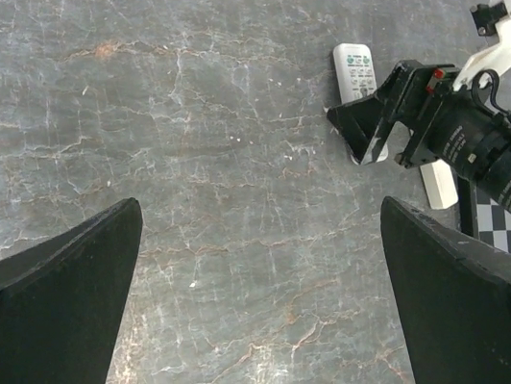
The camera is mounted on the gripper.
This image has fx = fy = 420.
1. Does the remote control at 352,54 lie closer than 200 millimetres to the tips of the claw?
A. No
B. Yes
A.
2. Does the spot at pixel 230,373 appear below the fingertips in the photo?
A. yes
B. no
A.
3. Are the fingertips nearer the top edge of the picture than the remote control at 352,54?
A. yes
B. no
B.
